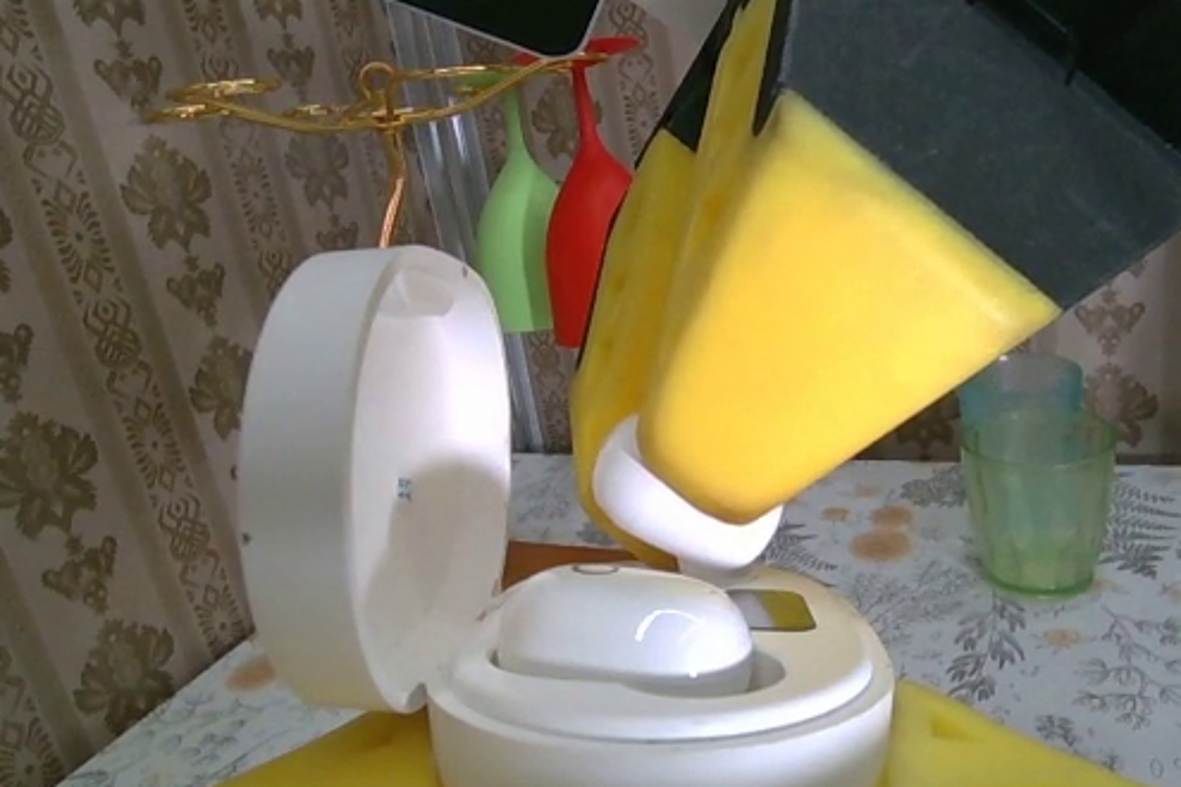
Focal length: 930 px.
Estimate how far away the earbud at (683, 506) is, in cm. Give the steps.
True size ≈ 2.0 cm
Edges: (599, 454), (759, 554)
Apparent size = √((759 − 599)² + (554 − 454)²) = 189 px
Distance = focal length × true size ÷ apparent size = 930 × 2.0 ÷ 189 = 9.8 cm
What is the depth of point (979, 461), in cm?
52.3
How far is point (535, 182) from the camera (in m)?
0.609
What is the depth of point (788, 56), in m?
0.090
